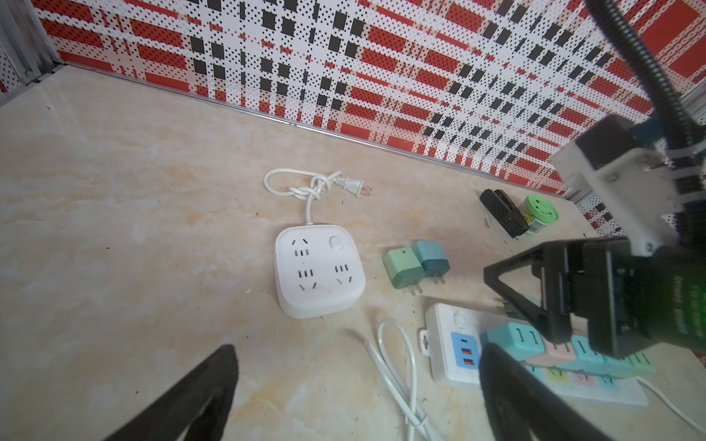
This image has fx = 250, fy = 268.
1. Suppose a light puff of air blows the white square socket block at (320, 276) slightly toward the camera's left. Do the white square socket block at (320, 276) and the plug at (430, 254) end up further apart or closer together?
Further apart
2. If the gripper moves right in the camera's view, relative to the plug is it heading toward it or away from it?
Toward it
